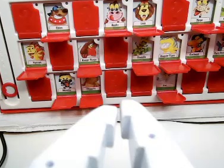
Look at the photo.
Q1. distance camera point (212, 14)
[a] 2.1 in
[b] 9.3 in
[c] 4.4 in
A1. b

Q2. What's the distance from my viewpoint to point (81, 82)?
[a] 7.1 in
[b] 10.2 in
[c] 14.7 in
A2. b

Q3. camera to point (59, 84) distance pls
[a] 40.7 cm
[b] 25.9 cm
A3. b

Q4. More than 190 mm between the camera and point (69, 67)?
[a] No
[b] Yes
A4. b

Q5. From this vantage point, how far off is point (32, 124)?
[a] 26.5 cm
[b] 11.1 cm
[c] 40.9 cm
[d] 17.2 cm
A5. a

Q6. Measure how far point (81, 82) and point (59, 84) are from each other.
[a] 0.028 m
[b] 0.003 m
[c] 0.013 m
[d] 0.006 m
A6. a

